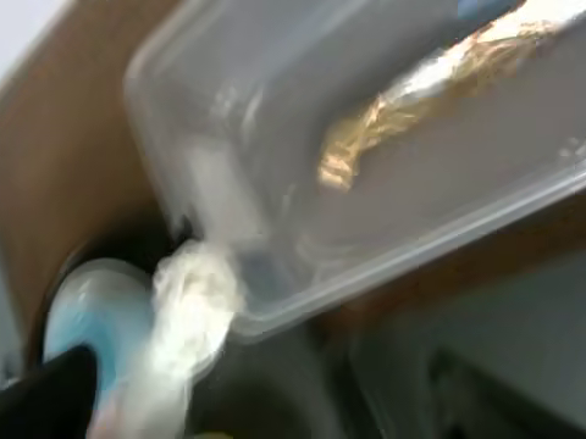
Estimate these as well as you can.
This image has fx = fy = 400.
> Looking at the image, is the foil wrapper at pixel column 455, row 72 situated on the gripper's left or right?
Right.
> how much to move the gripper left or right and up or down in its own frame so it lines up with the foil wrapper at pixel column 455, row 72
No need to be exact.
Right: 11 cm; up: 5 cm.
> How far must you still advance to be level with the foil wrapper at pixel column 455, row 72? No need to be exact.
About 17 cm.
